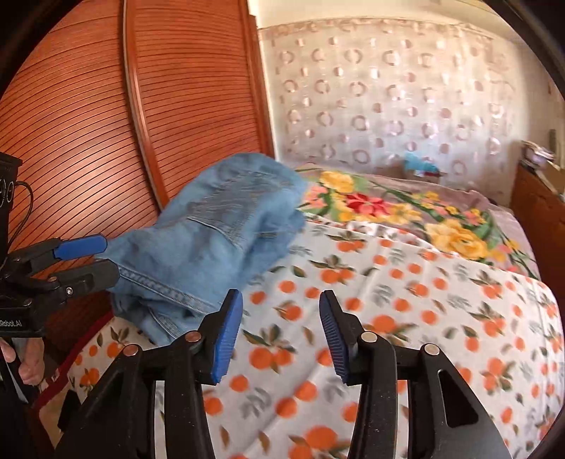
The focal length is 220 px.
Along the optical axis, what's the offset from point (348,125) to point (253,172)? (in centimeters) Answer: -128.7
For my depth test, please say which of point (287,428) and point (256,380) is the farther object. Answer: point (256,380)
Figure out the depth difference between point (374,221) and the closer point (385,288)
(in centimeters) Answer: 56.6
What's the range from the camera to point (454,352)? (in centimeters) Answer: 14.4
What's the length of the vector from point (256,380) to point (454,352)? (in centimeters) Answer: 19.2
